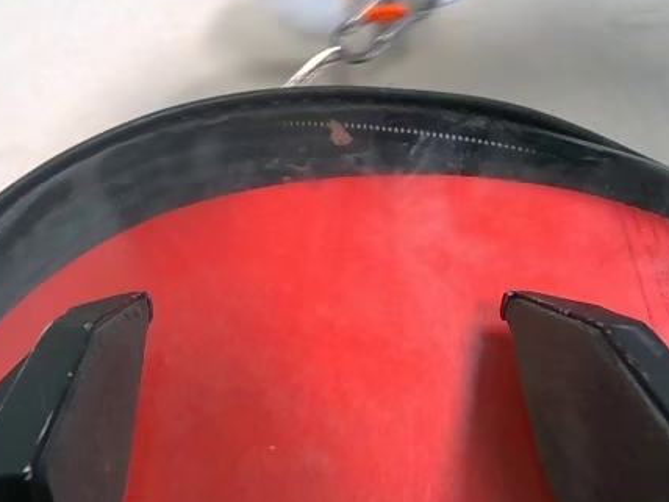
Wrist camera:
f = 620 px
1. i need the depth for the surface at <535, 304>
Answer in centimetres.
It's about 10.1 cm away.
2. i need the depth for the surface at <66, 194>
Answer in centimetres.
It's about 14.0 cm away.
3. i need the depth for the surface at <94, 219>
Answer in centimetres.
It's about 13.7 cm away.
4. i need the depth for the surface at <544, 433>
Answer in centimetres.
It's about 9.2 cm away.
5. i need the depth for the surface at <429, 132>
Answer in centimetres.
It's about 14.4 cm away.
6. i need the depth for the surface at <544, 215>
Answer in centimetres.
It's about 12.7 cm away.
